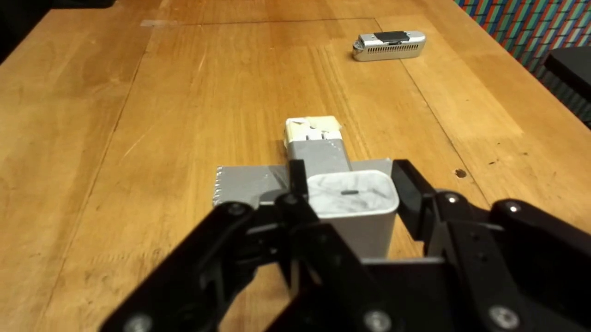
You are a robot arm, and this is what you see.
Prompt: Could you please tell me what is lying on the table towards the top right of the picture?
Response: It is a small silvery object with a dark patch on top and slots along its side.

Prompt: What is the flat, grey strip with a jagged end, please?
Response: A piece of grey tape

Prompt: How far off is the point at column 323, row 131 from whoever took this picture? In cm, please. Format: JSON
Response: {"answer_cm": 27.9}

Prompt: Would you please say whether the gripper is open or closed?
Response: The gripper is partly open, with its fingers on either side of an object.

